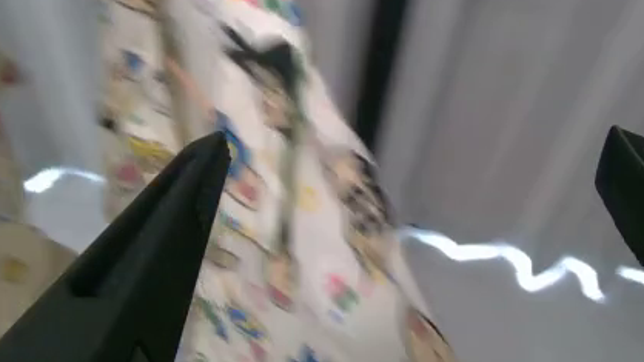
Question: Of the spot at pixel (238, 122) and the spot at pixel (87, 153), which sits deeper in the scene?
Answer: Of the spot at pixel (238, 122) and the spot at pixel (87, 153), the one sitting further away is the spot at pixel (87, 153).

Question: How distant is the spot at pixel (429, 188) from the spot at pixel (87, 153)? [millimeters]
Answer: The direct distance between the spot at pixel (87, 153) and the spot at pixel (429, 188) works out to 902 mm.

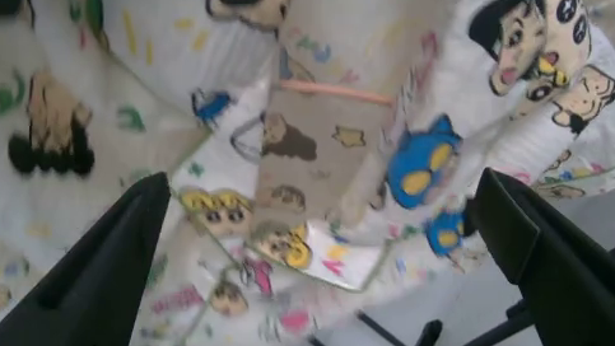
Question: How distant is the spot at pixel (392, 328) from the spot at pixel (349, 345)? [millimeters]
Answer: The direct distance between the spot at pixel (349, 345) and the spot at pixel (392, 328) works out to 140 mm.

